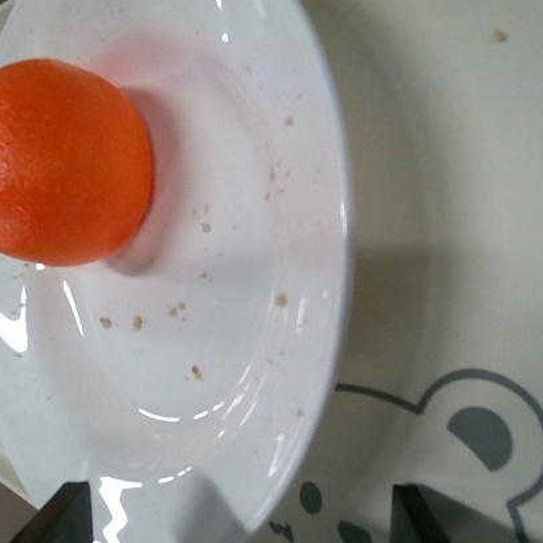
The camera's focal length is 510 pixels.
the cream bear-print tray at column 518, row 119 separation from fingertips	131 millimetres
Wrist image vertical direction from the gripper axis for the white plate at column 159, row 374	Up
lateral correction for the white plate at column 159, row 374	Left
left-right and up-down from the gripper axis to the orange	Left: 60 millimetres and up: 106 millimetres
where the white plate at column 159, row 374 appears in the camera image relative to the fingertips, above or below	Above
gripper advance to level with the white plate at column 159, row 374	30 millimetres
